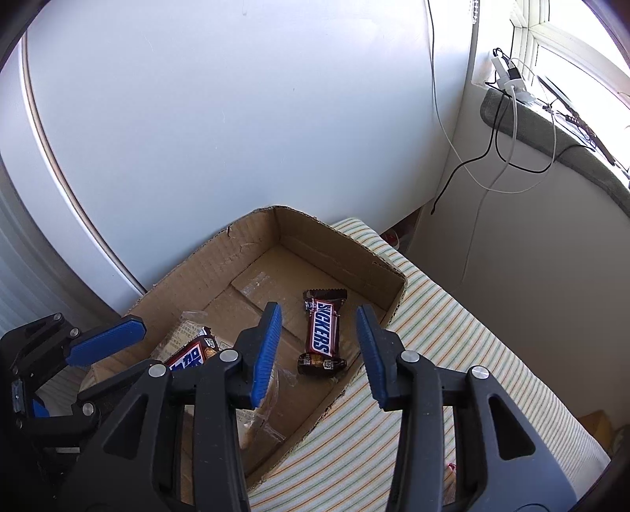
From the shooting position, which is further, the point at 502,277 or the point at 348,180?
the point at 502,277

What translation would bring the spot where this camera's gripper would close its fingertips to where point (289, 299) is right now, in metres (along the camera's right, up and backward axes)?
(-0.029, -0.015, -0.110)

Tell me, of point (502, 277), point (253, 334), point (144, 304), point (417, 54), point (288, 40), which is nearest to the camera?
point (253, 334)

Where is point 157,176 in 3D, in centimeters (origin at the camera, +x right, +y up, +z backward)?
(-12.7, 5.7, -15.6)

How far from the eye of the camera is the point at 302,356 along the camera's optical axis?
190 mm

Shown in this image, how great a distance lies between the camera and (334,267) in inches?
9.86

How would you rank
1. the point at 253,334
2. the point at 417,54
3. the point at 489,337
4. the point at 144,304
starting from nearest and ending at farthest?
the point at 253,334 < the point at 144,304 < the point at 489,337 < the point at 417,54

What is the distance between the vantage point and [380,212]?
0.425 m

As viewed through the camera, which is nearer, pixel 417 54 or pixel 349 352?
pixel 349 352

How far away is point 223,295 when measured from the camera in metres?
0.245

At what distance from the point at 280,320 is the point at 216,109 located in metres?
0.162

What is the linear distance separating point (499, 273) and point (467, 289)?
10.5cm

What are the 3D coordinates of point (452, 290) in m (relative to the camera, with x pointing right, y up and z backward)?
(0.360, -0.111, -0.568)

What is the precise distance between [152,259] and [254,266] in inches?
4.50

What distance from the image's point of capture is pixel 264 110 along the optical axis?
183 mm

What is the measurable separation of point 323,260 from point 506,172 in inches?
15.80

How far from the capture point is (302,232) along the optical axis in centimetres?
25.4

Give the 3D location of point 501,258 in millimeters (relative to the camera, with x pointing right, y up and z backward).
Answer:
(407, -22, -422)

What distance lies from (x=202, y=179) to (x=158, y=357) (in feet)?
0.528

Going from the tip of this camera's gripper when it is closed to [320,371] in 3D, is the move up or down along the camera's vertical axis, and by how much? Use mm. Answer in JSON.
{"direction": "down", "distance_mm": 67}

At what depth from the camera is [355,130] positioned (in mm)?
265

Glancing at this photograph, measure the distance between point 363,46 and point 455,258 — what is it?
503mm

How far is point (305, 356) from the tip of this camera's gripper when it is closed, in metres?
0.080

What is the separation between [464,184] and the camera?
0.432m

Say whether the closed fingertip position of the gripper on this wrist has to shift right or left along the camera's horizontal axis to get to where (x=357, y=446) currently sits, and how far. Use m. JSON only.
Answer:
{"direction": "right", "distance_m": 0.033}

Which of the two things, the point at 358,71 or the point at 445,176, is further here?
the point at 445,176

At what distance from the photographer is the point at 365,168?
322mm
